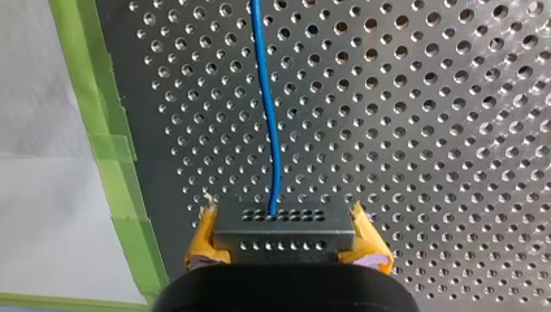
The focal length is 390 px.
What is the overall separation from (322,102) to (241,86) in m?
0.065

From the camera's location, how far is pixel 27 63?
0.336m

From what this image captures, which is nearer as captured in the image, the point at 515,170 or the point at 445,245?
the point at 515,170

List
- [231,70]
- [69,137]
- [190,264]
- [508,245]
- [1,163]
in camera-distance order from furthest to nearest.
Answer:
[1,163]
[69,137]
[508,245]
[231,70]
[190,264]

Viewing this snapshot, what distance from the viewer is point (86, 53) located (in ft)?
1.039

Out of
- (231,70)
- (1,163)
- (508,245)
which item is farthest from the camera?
(1,163)

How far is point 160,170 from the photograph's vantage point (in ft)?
1.182

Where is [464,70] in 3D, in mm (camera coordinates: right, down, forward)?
(129, -66, 270)

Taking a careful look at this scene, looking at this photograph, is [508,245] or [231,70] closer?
[231,70]

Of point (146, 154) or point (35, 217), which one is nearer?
point (146, 154)

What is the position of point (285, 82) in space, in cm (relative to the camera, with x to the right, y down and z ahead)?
(0.6, -6.4, 29.7)

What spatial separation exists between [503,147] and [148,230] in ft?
1.075

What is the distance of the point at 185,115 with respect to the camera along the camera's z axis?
0.327m

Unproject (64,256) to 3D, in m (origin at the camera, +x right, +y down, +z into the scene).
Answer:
(-0.244, 0.103, 0.450)

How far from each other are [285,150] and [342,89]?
0.070m

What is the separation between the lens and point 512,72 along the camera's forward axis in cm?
26.5

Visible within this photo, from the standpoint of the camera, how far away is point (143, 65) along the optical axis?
312 mm

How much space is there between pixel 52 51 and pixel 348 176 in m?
0.267

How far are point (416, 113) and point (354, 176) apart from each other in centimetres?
7.0

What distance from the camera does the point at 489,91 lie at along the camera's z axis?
0.273 m

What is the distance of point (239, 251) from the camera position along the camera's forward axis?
0.382 ft

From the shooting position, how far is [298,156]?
33.0cm

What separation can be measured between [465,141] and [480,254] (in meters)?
0.111
